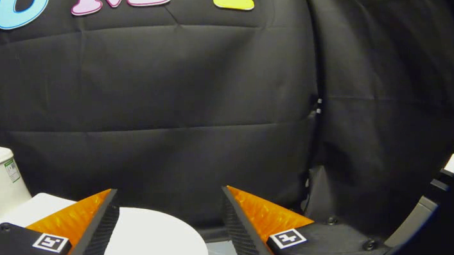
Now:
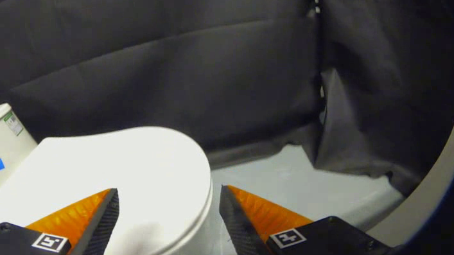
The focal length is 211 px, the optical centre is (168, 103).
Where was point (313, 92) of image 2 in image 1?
[299, 184]
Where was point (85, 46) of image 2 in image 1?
[98, 117]
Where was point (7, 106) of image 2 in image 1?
[9, 153]
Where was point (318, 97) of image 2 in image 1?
[303, 188]
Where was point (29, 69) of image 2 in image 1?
[36, 121]
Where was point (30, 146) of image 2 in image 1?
[24, 197]
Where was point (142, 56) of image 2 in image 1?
[150, 140]
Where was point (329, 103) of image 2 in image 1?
[312, 193]
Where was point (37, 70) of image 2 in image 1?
[43, 125]
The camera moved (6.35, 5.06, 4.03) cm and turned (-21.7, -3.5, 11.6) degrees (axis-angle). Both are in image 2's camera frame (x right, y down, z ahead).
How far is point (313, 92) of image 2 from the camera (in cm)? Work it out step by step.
Same point in image 1: (299, 184)
Lens distortion: too large to triangulate
Estimated depth ≈ 70.5 cm
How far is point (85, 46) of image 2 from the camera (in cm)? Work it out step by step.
Same point in image 1: (98, 117)
Lens distortion: too large to triangulate
Estimated depth ≈ 60.2 cm
